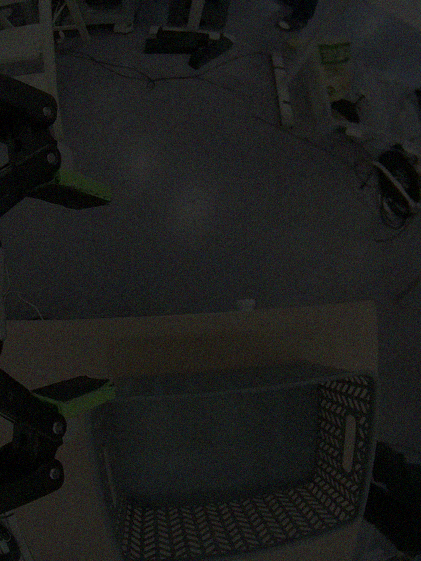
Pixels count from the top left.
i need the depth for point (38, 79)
1016 millimeters
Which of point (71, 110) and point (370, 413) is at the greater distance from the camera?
point (71, 110)
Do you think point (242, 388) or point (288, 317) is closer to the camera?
point (242, 388)
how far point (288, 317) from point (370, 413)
169 millimeters
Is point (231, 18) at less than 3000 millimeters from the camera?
yes
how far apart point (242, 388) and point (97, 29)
1923 millimeters
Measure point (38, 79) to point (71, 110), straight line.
243 millimeters
